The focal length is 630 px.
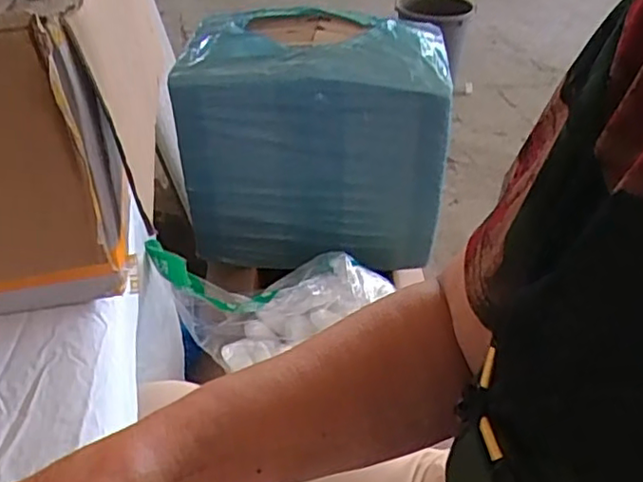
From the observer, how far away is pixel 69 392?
1.394 feet

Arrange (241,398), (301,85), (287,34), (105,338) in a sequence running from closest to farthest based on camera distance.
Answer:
(241,398) < (105,338) < (301,85) < (287,34)

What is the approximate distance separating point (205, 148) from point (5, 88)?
62.7 centimetres

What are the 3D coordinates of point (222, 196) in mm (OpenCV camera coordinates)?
(-163, -73, 1035)

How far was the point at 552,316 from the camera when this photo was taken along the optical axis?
24.3 centimetres

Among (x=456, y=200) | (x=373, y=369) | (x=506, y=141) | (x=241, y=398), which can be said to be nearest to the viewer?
(x=241, y=398)

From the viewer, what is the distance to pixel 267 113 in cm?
94.5

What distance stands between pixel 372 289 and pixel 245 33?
0.461 m

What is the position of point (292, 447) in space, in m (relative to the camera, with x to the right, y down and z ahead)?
(-0.015, 0.105, 0.323)

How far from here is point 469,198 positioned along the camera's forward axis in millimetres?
1768

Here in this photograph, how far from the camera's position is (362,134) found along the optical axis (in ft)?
3.082

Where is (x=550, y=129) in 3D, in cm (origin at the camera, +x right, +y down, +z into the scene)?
(10.9, -5.3, 30.2)

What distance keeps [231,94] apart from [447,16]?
1.432m

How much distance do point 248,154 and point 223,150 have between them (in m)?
0.039

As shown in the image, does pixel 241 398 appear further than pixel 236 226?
No

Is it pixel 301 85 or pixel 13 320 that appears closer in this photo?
pixel 13 320

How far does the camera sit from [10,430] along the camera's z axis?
395mm

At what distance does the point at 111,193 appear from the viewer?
45.9 cm

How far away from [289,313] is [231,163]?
0.262m

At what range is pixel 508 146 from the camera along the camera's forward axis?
2010 mm

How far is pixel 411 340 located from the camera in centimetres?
35.3

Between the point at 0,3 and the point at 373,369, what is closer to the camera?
the point at 373,369

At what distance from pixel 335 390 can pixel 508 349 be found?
109 millimetres
